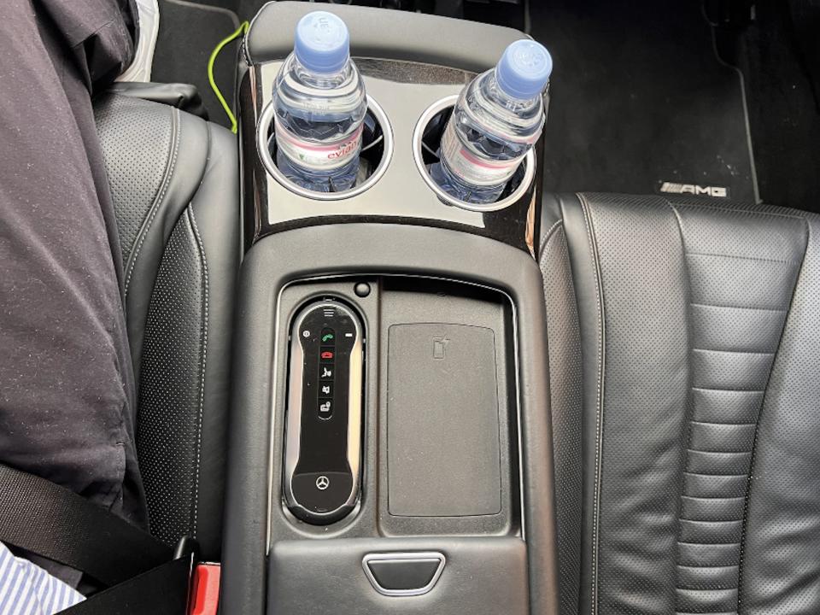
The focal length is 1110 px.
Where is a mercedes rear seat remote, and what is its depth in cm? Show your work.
Location: (323, 413)
Edge pixels: (319, 523), (328, 301)
Span in pixels = √((328 - 319)² + (523 - 301)²) = 222 px
Physical span ≈ 14.4 cm
Depth = focal length · physical span / span in pixels = 1110 · 14.4 / 222 = 72.0 cm
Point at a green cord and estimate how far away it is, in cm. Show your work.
Location: (211, 73)
Edge pixels: (231, 131), (243, 21)
Span in pixels = √((243 - 231)² + (131 - 21)²) = 111 px
Physical span ≈ 11.9 cm
Depth = focal length · physical span / span in pixels = 1110 · 11.9 / 111 = 119.0 cm
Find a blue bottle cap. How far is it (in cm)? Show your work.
Location: (322, 43)
Edge pixels: (313, 11), (330, 73)
Span in pixels = √((330 - 313)² + (73 - 11)²) = 64 px
Physical span ≈ 3.6 cm
Depth = focal length · physical span / span in pixels = 1110 · 3.6 / 64 = 62.4 cm
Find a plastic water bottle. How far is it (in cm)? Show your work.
Location: (319, 107)
Edge pixels: (319, 11), (319, 190)
Span in pixels = 190 - 11 = 179 px
Physical span ≈ 11.2 cm
Depth = focal length · physical span / span in pixels = 1110 · 11.2 / 179 = 69.5 cm
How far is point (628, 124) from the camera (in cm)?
130.7
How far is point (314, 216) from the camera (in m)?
0.718
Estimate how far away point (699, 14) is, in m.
1.344
